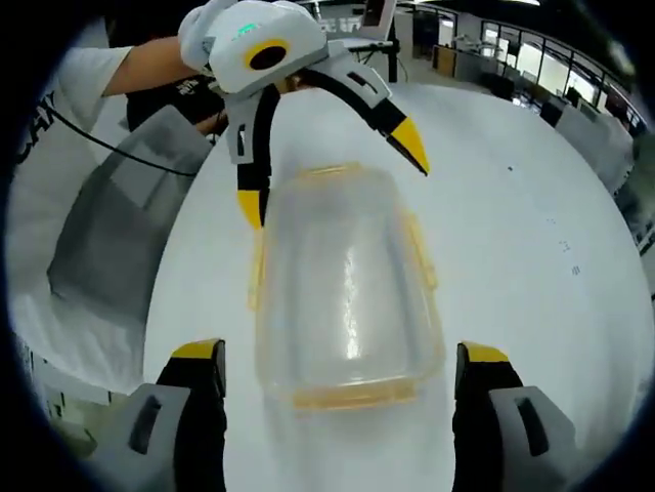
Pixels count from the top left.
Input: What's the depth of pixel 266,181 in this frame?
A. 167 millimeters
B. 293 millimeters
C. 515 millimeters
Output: A
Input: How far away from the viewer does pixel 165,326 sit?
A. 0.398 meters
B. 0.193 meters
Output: B
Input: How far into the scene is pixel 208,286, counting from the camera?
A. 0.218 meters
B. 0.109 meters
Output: A
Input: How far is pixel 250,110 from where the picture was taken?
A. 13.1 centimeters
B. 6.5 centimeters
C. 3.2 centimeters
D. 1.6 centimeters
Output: A
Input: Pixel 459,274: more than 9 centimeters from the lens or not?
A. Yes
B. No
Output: A
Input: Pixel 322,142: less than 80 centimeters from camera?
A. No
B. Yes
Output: B
